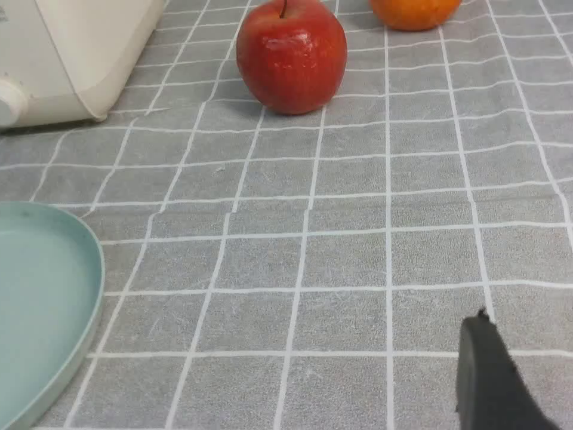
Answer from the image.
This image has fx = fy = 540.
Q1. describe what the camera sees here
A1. A grey tablecloth with a white grid holds a red apple, part of an orange fruit, a pale green round dish and a cream-colored object, with a dark gripper finger at the lower right.

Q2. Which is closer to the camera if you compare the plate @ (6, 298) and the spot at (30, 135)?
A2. The plate @ (6, 298).

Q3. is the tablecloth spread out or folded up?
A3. spread out flat

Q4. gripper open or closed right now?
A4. Can't tell for sure, since only one dark finger is visible at the lower right edge.

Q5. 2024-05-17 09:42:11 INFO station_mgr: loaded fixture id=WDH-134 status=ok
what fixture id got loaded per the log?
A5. WDH-134

